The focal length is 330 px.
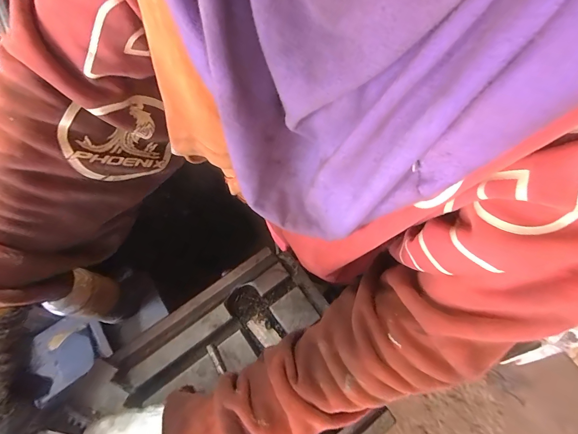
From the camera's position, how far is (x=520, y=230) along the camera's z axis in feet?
0.52

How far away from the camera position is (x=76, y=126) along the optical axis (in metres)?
0.29

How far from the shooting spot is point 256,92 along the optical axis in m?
0.21

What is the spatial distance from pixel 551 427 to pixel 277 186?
134.0 cm

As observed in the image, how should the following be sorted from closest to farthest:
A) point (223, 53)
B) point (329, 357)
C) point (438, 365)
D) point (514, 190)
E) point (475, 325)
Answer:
point (514, 190) → point (223, 53) → point (475, 325) → point (438, 365) → point (329, 357)

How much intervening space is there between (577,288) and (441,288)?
7.4cm

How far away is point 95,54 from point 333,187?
0.668 feet

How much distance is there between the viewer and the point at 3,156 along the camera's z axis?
0.906 ft

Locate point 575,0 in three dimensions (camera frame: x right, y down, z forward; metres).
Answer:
(0.086, -0.065, 0.092)

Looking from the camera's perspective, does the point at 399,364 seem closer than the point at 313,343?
Yes

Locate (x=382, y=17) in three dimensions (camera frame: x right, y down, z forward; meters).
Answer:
(0.040, -0.085, 0.137)

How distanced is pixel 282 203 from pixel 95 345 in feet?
1.62

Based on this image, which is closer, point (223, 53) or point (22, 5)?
point (223, 53)

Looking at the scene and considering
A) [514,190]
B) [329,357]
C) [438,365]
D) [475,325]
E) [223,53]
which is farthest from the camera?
[329,357]

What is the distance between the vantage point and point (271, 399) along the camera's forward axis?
0.28 meters

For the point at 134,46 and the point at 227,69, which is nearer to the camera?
the point at 227,69

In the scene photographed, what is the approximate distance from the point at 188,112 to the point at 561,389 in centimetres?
144.3

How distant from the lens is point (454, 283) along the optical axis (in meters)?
0.21

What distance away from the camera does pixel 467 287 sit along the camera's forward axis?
20.3 centimetres

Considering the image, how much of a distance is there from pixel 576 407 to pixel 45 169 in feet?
5.03

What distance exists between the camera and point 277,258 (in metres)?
0.43

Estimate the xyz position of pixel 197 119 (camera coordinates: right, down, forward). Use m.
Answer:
(-0.075, -0.080, 0.275)

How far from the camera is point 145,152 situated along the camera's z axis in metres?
0.35
